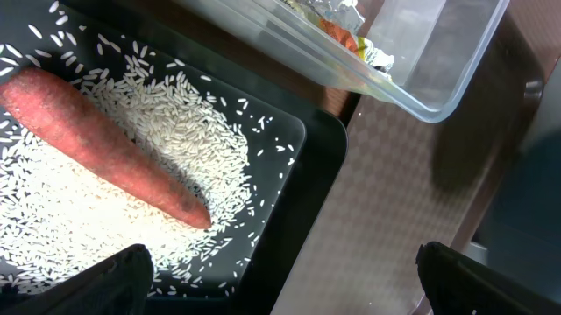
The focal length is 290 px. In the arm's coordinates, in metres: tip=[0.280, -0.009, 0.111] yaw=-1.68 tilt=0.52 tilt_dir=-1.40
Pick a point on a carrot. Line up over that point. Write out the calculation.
Carrot: at (59, 115)
Where the gripper would land: (197, 160)
Gap right in the picture ~ -0.066 m
Gap up in the picture ~ 0.040 m
Picture right, in the arm's axes = (cos(yaw), sin(yaw)) = (cos(-1.68), sin(-1.68)) = (-0.109, -0.994)
Picture up, in the arm's axes = (-sin(yaw), cos(yaw)) = (0.994, -0.109)
Move = gap right * picture right + gap up * picture up = -0.066 * (-0.109, -0.994) + 0.040 * (0.994, -0.109) = (0.047, 0.061) m
New position = tip + move = (0.280, -0.009) + (0.047, 0.061) = (0.327, 0.052) m
Length of the move = sqrt(0.047**2 + 0.061**2) = 0.077 m
Already lined up (within 0.02 m)? 0.077 >= 0.02, so no
